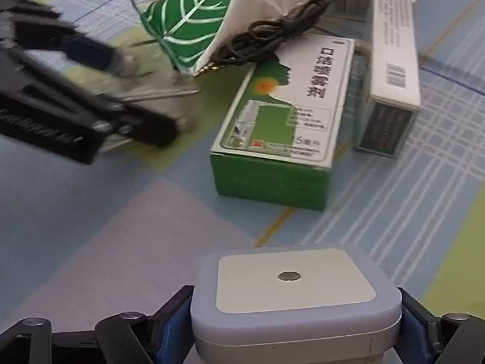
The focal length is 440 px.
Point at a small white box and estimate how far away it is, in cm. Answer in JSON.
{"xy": [279, 318], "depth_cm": 10.2}
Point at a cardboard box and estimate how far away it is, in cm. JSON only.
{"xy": [272, 151], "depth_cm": 19.5}
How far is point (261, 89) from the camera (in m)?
0.23
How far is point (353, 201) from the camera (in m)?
0.22
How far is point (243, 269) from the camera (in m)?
0.13
